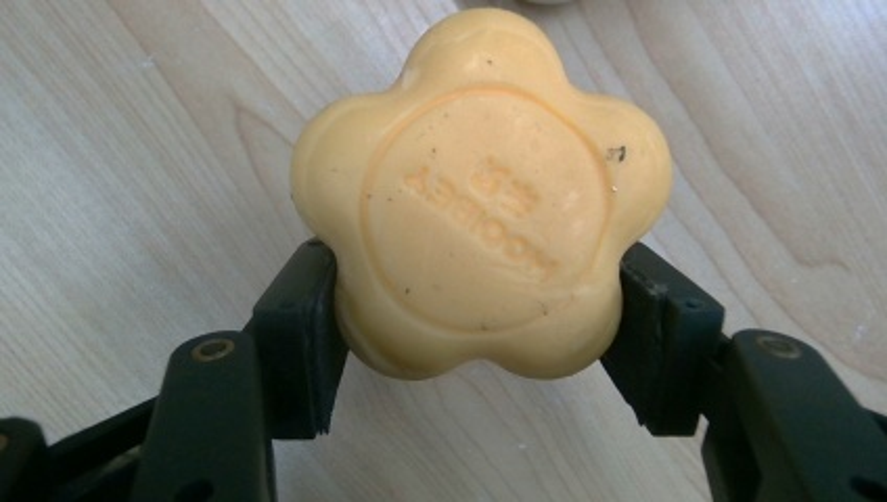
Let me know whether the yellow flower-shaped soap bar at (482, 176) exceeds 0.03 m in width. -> Yes.
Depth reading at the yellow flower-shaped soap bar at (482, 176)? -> 0.068 m.
